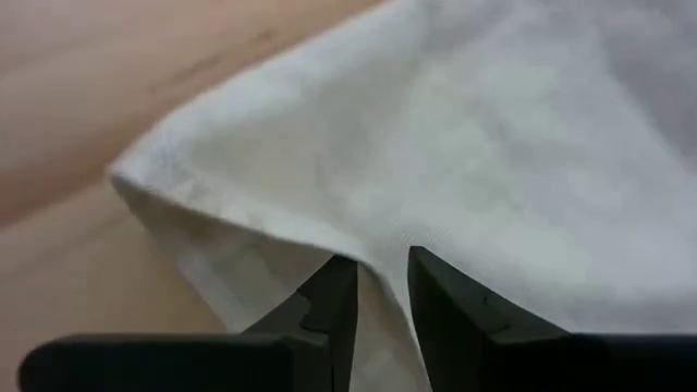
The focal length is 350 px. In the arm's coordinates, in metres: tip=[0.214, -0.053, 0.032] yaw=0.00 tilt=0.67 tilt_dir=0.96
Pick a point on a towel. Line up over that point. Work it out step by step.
Towel: pixel (373, 267)
Going straight down, the gripper lands at: (338, 262)
Offset right in the image ≈ 0.015 m
Offset up in the image ≈ -0.003 m
Image right, in the arm's axes = (cos(yaw), sin(yaw)) = (cos(0.00), sin(0.00)) = (1.000, 0.000)
Image up, in the arm's axes = (-sin(yaw), cos(yaw)) = (0.000, 1.000)
Move = offset right × image right + offset up × image up = 0.015 × (1.000, 0.000) + (-0.003) × (0.000, 1.000) = (0.015, -0.003) m
Target = tip + move = (0.214, -0.053) + (0.015, -0.003) = (0.229, -0.056) m
Length of the move = √(0.015² + (-0.003)²) = 0.015 m
Lined up before moving (within 0.02 m)? 0.015 < 0.02, so yes
